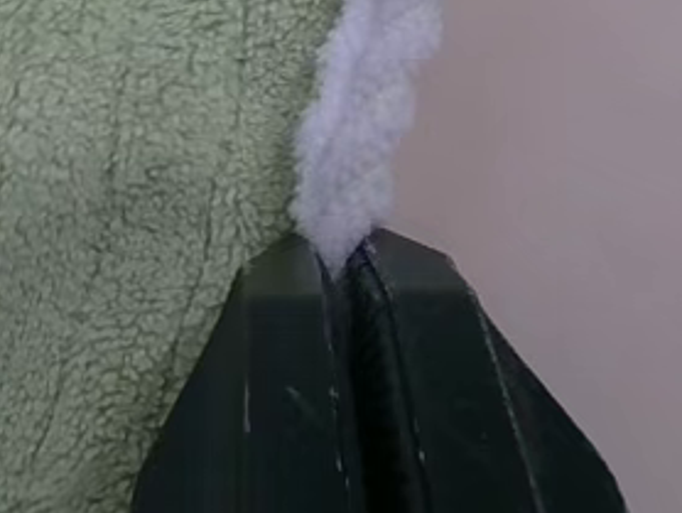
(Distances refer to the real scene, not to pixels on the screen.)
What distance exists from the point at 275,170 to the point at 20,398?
33mm

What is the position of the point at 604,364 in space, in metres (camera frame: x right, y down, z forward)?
(0.024, 0.010, 0.091)

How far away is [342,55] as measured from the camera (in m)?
0.10

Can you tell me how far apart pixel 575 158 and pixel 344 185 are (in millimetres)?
22

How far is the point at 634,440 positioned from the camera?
89mm

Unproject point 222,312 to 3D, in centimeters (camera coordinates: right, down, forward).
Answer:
(-1.0, 0.5, 8.2)

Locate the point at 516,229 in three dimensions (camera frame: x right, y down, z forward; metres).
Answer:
(0.016, -0.003, 0.093)

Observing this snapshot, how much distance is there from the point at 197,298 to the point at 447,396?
3.1 centimetres

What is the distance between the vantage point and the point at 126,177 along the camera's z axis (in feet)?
0.31

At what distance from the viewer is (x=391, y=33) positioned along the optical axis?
0.318 ft

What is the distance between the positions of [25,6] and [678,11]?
0.221 ft

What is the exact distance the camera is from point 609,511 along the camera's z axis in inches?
2.55

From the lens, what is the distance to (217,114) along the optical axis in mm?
95

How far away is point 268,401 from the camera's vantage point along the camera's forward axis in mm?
68

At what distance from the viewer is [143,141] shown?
94 mm

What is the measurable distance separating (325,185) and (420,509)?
39mm

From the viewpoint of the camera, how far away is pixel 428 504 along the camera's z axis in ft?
0.21
